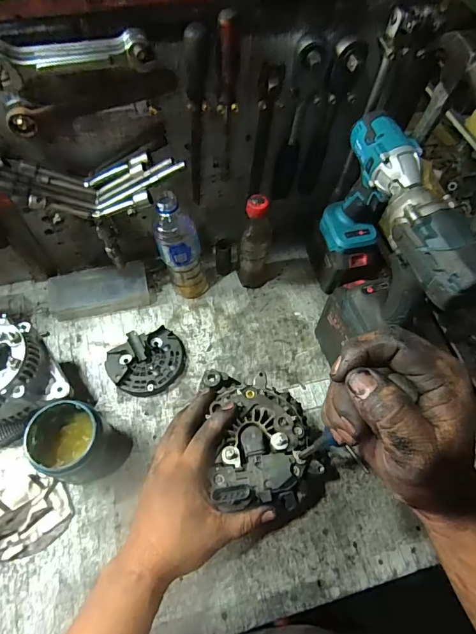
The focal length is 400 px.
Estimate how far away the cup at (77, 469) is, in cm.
52.8
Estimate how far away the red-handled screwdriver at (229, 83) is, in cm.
47.3
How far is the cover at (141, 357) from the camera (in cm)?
63.0
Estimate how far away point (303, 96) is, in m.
0.541
